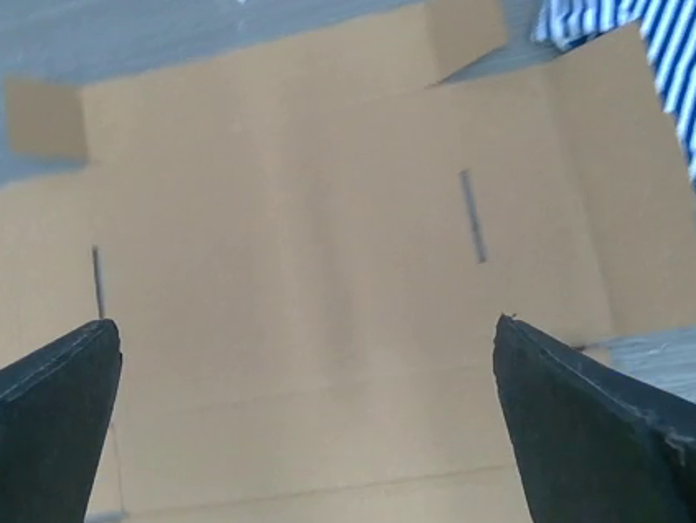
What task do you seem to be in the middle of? I seem to be about to fold or handle an unfolded cardboard box.
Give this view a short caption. A robot gripper hovers over an unfolded cardboard box on a grey surface.
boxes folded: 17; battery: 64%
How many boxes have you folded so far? 17 boxes
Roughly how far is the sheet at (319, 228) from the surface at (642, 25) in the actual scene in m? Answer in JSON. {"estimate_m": 0.234}
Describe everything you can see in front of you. A flattened or unfolded piece of brown cardboard with creases, flaps and narrow slots lies on a grey surface. Blue and white striped fabric shows in the top right corner. Two dark gripper fingers reach in from the lower left and lower right.
